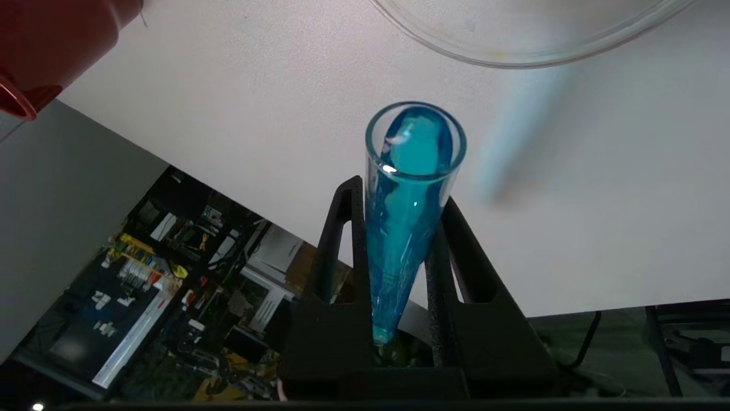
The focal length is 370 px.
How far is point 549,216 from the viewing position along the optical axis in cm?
21.0

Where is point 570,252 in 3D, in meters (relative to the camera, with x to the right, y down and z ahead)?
(0.131, 0.031, 0.229)

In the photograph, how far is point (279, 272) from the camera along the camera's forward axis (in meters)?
2.676

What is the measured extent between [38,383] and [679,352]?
4423 mm

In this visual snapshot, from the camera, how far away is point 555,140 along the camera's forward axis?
0.165 m

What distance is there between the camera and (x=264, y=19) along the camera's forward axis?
0.187 meters

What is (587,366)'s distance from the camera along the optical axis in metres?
2.324

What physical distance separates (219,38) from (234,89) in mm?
43

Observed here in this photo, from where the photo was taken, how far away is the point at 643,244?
0.634ft

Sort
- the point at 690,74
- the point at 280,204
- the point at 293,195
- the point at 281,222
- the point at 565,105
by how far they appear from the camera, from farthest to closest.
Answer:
the point at 281,222
the point at 280,204
the point at 293,195
the point at 565,105
the point at 690,74

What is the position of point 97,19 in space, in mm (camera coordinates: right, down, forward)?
(-139, -96, 191)

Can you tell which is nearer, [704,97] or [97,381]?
[704,97]

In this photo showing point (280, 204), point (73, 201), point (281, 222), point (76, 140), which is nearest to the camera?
point (280, 204)

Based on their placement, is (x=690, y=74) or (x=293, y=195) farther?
(x=293, y=195)

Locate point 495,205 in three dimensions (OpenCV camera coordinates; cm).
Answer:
(8.2, 0.2, 22.6)

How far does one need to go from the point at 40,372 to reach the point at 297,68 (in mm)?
4338

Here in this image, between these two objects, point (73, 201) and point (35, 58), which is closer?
point (35, 58)

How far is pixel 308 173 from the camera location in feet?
1.008

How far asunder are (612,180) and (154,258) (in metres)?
2.188

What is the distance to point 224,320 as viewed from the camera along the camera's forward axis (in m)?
2.720

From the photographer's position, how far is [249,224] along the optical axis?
1410 mm

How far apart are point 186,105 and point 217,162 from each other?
0.283 ft
